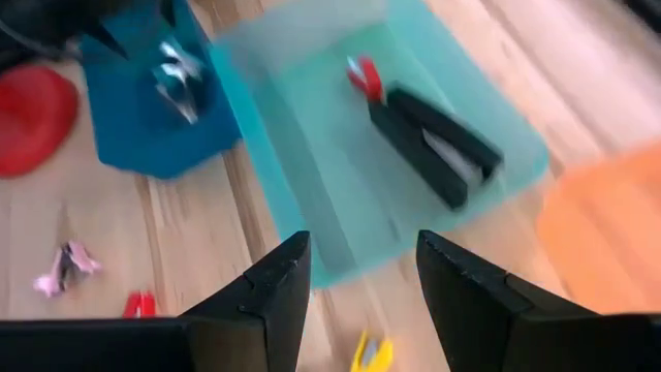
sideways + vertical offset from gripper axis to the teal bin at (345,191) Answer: 0.2 centimetres left, then 5.8 centimetres down
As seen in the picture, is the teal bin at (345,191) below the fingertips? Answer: no
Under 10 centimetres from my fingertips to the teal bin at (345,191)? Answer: no
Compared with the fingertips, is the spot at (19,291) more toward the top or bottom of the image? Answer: bottom
